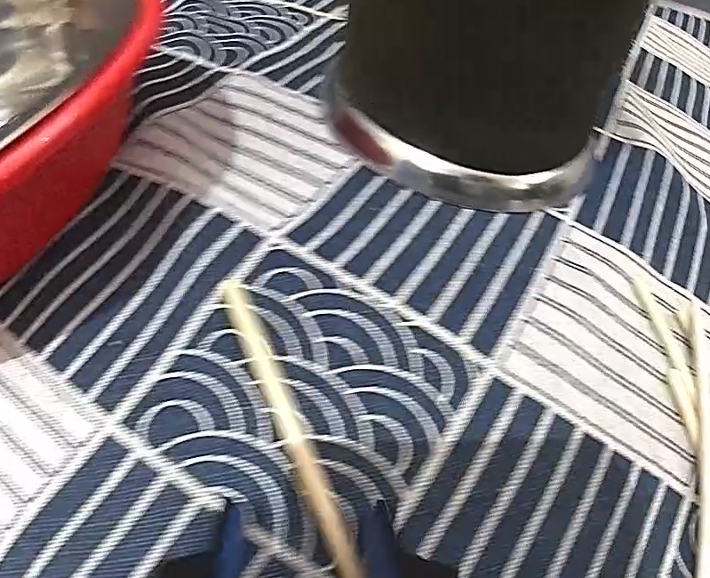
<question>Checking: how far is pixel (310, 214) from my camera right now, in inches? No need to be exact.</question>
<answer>7 inches</answer>
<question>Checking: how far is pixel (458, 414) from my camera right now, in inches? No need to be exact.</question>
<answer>6 inches</answer>
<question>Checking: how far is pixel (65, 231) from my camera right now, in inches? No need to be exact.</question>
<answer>7 inches</answer>
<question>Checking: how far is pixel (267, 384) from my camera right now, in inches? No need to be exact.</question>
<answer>6 inches</answer>
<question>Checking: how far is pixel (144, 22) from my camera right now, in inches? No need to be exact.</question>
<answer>5 inches</answer>
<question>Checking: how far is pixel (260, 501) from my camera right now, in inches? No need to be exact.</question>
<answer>5 inches</answer>
